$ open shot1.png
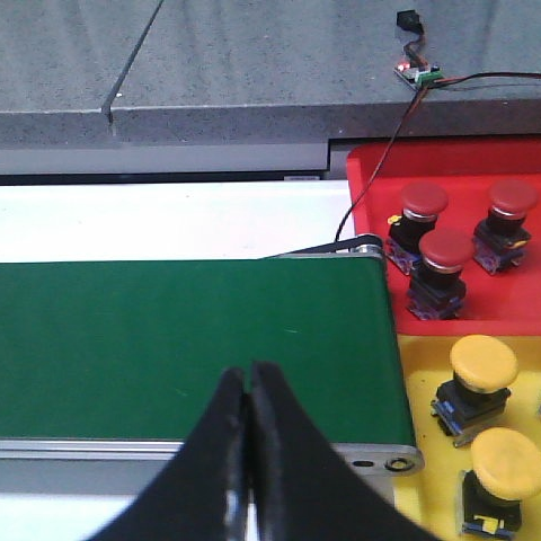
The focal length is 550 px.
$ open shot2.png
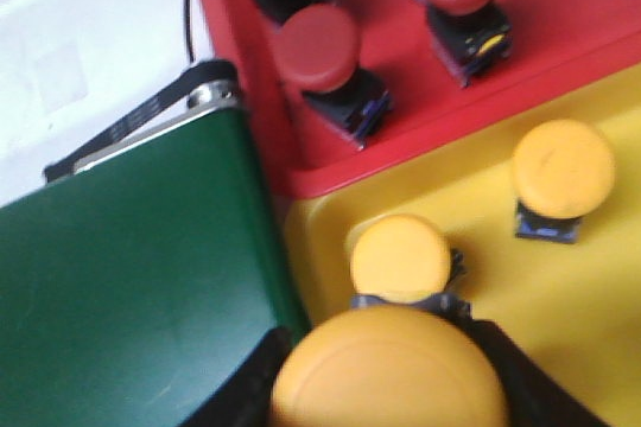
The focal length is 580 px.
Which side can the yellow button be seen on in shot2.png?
right
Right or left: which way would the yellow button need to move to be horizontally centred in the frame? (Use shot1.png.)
left
